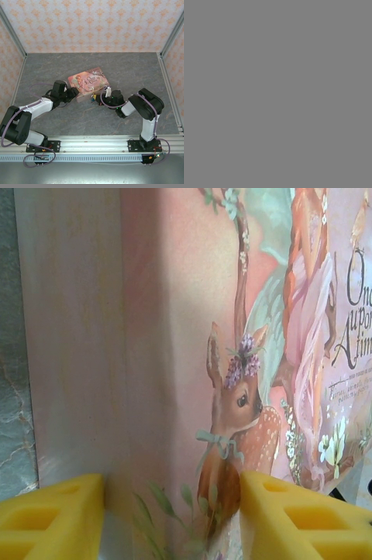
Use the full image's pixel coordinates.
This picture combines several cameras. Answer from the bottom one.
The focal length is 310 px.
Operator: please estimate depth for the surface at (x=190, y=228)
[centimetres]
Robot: 6.5
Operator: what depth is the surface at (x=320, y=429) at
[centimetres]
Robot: 14.1
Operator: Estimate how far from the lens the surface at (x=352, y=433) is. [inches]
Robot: 7.2
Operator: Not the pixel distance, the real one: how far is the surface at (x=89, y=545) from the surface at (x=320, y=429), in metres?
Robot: 0.109
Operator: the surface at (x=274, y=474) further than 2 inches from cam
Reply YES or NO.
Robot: YES
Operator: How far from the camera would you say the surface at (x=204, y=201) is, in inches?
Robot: 2.6
